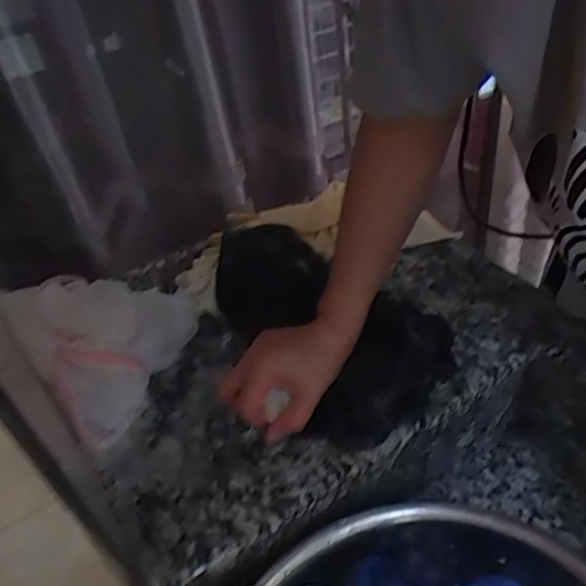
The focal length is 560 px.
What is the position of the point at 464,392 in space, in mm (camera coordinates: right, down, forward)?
(164, 95, 521)

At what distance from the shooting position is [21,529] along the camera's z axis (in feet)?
1.017

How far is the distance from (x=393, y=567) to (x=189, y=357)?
290 millimetres

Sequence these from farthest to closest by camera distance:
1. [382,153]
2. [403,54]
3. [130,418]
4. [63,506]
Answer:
[130,418] > [382,153] > [403,54] > [63,506]

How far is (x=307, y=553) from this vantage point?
0.483 meters

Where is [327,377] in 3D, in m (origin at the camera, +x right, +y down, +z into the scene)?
(0.032, 0.077, 0.504)

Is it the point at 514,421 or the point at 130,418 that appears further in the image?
the point at 514,421

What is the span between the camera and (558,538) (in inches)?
21.83

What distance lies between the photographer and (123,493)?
47.6cm

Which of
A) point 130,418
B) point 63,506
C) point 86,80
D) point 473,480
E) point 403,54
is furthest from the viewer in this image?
point 86,80

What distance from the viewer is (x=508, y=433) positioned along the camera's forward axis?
65.5 centimetres

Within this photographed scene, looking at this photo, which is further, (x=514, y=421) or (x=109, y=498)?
(x=514, y=421)

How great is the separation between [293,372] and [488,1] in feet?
1.058

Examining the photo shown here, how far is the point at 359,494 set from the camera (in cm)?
53.5

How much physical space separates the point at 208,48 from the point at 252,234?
396mm

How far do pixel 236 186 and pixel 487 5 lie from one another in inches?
26.53

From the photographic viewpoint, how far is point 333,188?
2.607 ft

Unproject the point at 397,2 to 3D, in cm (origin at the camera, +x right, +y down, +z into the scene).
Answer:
(6.5, -17.7, 35.2)

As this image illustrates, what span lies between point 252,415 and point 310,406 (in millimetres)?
52

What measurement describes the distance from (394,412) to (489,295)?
0.213 metres

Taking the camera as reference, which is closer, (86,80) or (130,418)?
(130,418)

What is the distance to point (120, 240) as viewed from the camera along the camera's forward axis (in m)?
0.892

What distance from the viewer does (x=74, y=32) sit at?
933 mm
